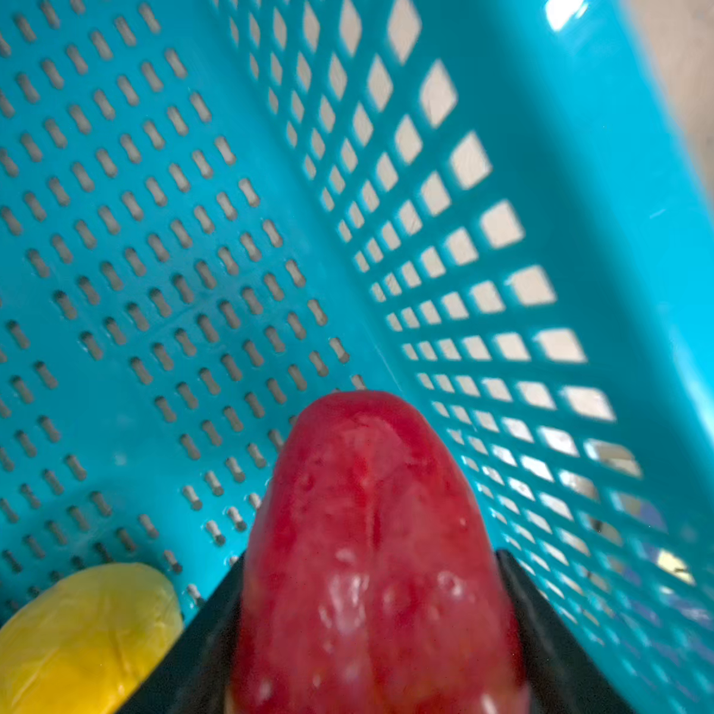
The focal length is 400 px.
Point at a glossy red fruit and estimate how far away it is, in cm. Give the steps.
Pixel: (362, 482)
Endpoints: (246, 552), (492, 552)
Size in pixels = 492 − 246 = 246 px
Actual size ≈ 4.6 cm
Distance = focal length × actual size ÷ size in pixels = 400 × 4.6 ÷ 246 = 7.5 cm
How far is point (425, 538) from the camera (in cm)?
7.2
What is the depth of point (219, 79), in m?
0.133
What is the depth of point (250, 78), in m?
0.126
